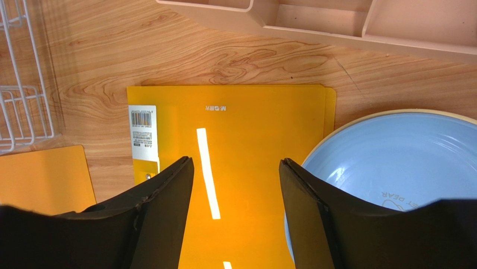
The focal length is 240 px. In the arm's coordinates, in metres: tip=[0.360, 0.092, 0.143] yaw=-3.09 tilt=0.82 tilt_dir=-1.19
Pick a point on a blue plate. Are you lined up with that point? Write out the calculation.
Blue plate: pixel (398, 159)
Where the gripper would land if lowered straight down: (272, 136)
Gap right in the image ≈ 0.117 m
Gap up in the image ≈ -0.015 m
Image right, in the arm's axes = (cos(yaw), sin(yaw)) = (cos(-3.09), sin(-3.09)) = (-0.999, -0.052)
Image up, in the arm's axes = (-sin(yaw), cos(yaw)) = (0.052, -0.999)
Move = gap right × image right + gap up × image up = 0.117 × (-0.999, -0.052) + (-0.015) × (0.052, -0.999) = (-0.118, 0.009) m
Goal = tip + move = (0.360, 0.092) + (-0.118, 0.009) = (0.242, 0.101) m
Length of the move = √((-0.118)² + 0.009²) = 0.118 m
Lined up (within 0.02 m)? 0.118 ≥ 0.02, so no
